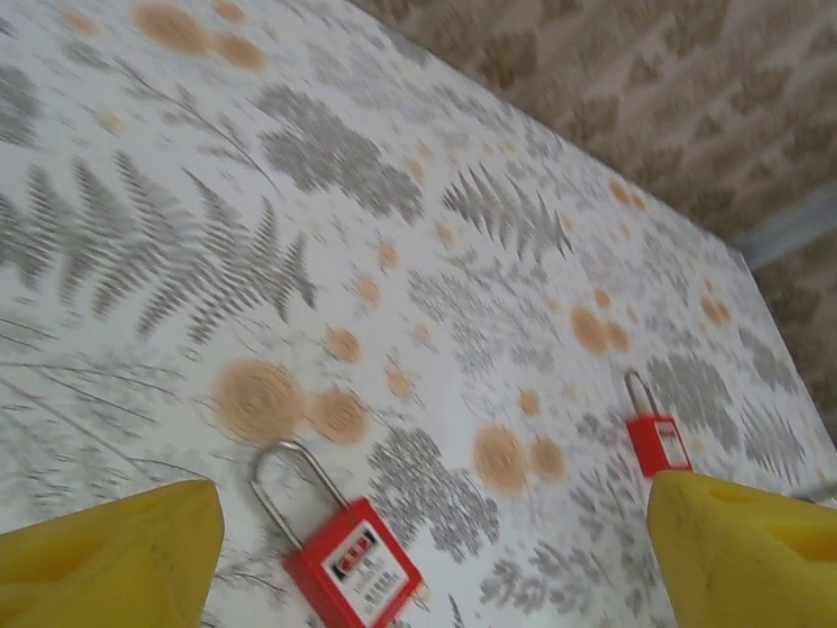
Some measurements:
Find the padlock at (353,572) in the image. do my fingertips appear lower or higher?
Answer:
The fingertips are higher in the image.
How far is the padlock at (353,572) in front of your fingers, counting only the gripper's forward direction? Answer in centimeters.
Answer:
The fingertips would draw even with the padlock at (353,572) after a forward move of 6.7 cm.
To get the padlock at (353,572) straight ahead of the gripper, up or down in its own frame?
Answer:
In the end effector's frame, the vertical direction toward the padlock at (353,572) is down.
